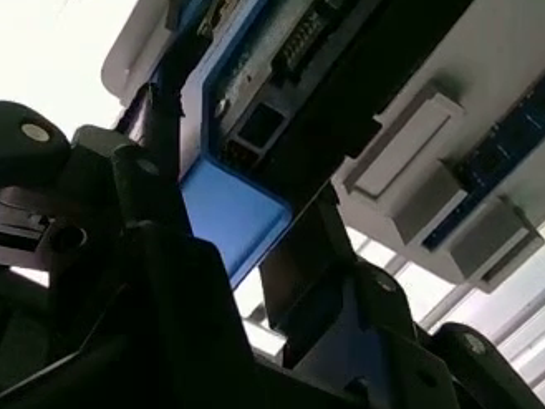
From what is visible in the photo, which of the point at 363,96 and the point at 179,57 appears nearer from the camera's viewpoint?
the point at 363,96

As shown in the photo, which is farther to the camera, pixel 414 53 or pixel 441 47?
pixel 441 47

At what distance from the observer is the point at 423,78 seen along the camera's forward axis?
280 mm

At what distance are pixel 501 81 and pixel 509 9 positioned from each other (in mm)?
30

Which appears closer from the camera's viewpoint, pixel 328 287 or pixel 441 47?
pixel 328 287

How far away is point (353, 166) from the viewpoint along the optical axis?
0.30 metres

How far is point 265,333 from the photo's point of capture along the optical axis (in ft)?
1.15

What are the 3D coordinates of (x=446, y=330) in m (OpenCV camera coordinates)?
(0.031, 0.023, 0.124)

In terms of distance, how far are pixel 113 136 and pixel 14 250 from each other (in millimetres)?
33

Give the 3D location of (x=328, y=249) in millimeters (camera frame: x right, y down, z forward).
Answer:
(11, 9, 131)

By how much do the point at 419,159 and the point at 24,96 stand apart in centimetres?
17.3

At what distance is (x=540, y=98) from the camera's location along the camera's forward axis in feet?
0.92

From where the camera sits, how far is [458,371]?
117 mm

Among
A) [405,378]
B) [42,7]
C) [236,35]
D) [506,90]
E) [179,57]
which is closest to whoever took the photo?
[405,378]

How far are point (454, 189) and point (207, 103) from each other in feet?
0.58

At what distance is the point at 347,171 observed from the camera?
0.30m

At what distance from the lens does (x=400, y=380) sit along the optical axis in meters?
0.09

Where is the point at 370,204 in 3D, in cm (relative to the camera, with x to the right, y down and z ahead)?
(4.2, 0.0, 30.0)

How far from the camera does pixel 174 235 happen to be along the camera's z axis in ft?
0.31

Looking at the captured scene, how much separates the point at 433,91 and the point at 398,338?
0.19 metres

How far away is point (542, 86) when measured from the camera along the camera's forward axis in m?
0.28

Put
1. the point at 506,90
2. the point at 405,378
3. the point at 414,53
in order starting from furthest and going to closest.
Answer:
the point at 506,90
the point at 414,53
the point at 405,378

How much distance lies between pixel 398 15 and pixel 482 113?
0.636 feet
